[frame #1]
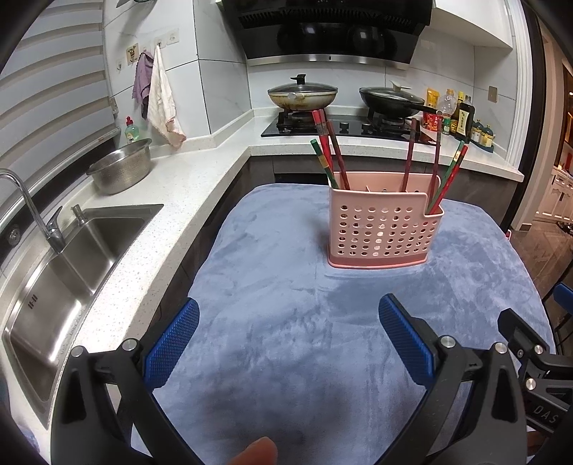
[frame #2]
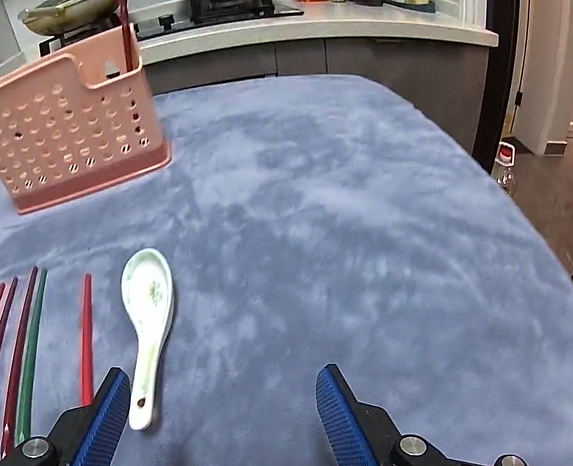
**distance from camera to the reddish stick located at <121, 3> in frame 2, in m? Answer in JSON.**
{"estimate_m": 0.289}

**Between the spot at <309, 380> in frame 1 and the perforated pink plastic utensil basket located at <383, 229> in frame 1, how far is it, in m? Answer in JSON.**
{"estimate_m": 0.229}

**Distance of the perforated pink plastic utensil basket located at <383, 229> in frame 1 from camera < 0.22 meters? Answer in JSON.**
{"estimate": false}

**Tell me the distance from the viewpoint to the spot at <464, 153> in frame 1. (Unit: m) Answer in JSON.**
{"estimate_m": 0.253}

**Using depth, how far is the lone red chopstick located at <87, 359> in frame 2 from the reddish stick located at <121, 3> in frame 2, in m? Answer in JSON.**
{"estimate_m": 0.329}

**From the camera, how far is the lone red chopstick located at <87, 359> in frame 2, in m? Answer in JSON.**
{"estimate_m": 0.189}

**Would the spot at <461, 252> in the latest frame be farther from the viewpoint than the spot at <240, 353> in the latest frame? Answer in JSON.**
{"estimate": true}

